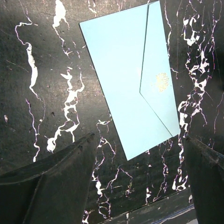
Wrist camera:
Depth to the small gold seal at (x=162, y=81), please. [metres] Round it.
0.31m

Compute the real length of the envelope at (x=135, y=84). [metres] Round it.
0.22m

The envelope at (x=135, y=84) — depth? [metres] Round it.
0.29m

